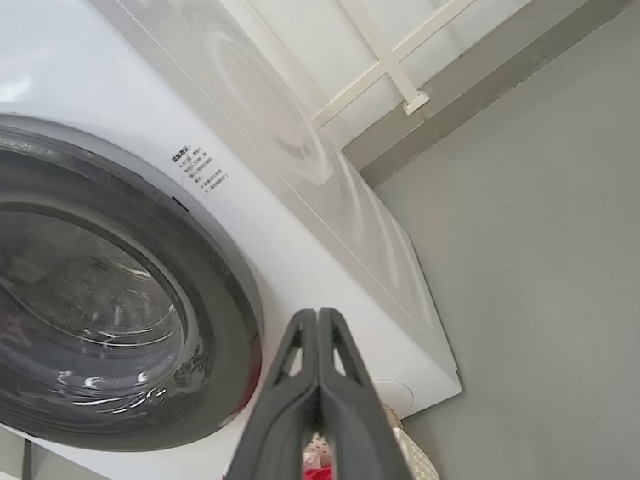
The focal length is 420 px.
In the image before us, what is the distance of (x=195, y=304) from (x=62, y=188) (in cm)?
16.5

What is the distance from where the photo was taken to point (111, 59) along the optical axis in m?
0.337

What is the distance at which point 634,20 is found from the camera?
961mm

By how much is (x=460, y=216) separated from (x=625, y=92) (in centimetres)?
36.6

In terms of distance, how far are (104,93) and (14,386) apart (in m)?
0.436

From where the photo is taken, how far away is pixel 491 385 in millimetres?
564

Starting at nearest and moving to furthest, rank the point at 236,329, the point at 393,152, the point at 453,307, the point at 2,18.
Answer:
the point at 2,18 → the point at 236,329 → the point at 453,307 → the point at 393,152

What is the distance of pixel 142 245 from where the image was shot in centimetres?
39.8

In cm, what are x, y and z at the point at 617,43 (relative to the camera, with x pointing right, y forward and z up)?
(63.2, 94.6, 41.7)

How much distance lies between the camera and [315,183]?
54.2 centimetres

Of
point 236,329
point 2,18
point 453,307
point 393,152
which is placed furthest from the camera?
point 393,152

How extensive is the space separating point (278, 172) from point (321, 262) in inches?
4.05

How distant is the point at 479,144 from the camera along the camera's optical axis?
3.419ft

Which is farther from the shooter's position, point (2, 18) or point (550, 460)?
point (550, 460)

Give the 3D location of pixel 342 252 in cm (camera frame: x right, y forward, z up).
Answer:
(2.4, 46.6, -1.5)

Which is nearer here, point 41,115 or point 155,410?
point 41,115

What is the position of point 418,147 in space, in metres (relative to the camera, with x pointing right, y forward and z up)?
(0.267, 1.196, 0.250)

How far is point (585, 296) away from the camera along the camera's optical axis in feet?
1.864

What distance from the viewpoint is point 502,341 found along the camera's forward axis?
603 mm

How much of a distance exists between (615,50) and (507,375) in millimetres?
782

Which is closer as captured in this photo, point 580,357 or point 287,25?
point 580,357

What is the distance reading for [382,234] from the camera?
0.697 m

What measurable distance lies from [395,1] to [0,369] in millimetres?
1227
